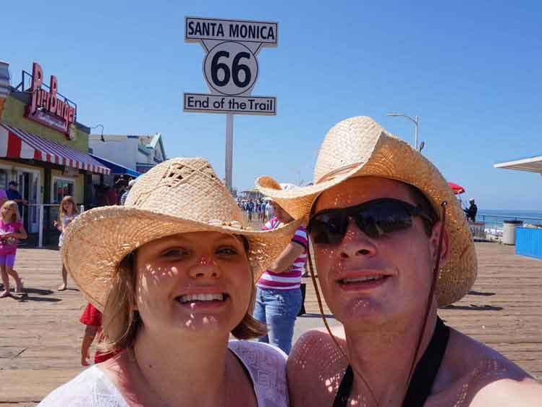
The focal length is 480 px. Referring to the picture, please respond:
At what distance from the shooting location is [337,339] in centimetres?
187

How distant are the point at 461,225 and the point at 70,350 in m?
4.80

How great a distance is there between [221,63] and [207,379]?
3.13 meters

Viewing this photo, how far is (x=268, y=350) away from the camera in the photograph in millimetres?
2022

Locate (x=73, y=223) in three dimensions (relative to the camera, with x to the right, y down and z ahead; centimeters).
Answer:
(-72, 7, 176)

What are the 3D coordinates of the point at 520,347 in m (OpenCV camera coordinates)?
(3.02, 1.74, 5.72)

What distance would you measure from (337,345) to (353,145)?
2.44 feet

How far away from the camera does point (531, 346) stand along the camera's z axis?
227 inches

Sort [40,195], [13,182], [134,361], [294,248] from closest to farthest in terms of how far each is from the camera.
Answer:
[134,361] < [294,248] < [13,182] < [40,195]

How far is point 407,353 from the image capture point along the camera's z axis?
5.06 feet

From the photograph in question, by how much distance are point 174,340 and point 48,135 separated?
19229 mm

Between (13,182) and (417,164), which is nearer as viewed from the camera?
(417,164)

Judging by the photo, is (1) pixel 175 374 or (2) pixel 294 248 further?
(2) pixel 294 248

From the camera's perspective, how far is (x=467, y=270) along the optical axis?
193 cm

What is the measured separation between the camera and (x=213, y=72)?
4.19 m

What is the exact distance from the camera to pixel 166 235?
5.27ft

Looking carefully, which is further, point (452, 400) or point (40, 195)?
point (40, 195)

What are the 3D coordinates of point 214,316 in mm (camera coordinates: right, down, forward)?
(-178, 358, 1513)

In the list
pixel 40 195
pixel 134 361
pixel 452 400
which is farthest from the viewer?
pixel 40 195

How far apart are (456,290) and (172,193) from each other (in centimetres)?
123

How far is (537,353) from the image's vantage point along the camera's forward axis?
546cm

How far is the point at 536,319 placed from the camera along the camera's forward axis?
23.6 ft

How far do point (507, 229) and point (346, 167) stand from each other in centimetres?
2314
